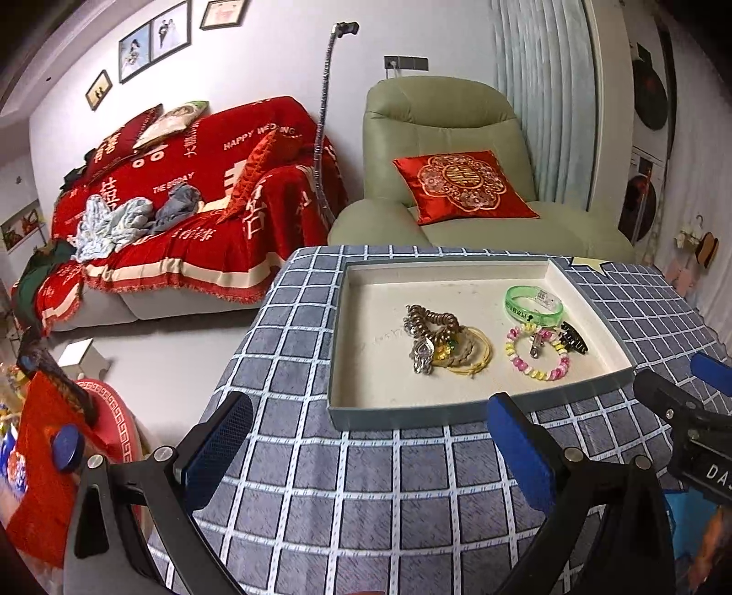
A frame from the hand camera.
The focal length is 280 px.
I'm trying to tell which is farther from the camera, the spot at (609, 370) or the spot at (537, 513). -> Of the spot at (609, 370) and the spot at (537, 513), the camera is farther from the spot at (609, 370).
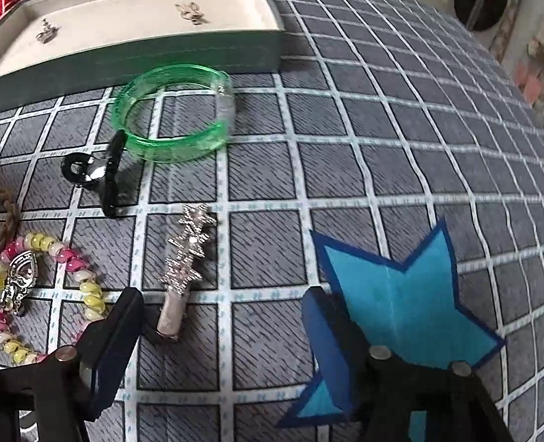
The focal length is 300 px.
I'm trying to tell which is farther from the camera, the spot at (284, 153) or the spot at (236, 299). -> Of the spot at (284, 153) and the spot at (236, 299), the camera is farther from the spot at (284, 153).
